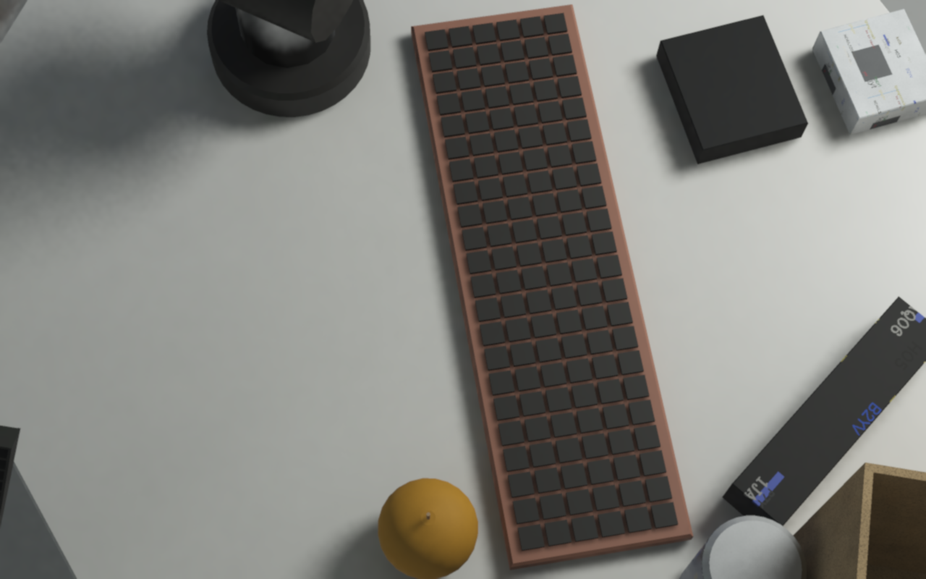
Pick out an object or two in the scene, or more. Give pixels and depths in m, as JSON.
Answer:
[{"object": "box", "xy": [833, 417], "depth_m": 1.126}]

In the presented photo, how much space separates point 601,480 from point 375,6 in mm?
426

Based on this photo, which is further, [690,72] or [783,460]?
[690,72]

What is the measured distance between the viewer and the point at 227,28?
4.040 ft

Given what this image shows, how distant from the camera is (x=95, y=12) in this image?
1.274 meters

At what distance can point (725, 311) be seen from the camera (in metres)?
1.195

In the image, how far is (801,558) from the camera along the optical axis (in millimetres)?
1007

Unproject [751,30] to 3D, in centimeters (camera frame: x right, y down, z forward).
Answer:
(22.5, -20.3, 125.4)

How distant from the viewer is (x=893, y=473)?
92.6 cm

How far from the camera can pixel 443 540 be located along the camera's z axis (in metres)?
1.067

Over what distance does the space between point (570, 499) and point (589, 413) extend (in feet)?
0.213

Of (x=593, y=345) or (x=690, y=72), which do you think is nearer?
(x=593, y=345)

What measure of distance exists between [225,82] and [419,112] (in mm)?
151

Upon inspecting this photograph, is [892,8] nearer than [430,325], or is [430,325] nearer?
[430,325]

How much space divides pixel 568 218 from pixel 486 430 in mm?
176

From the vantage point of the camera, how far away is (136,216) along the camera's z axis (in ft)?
3.972

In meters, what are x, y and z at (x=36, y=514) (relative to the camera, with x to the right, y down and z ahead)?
(-0.526, 0.278, 1.979)

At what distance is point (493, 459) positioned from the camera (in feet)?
3.724
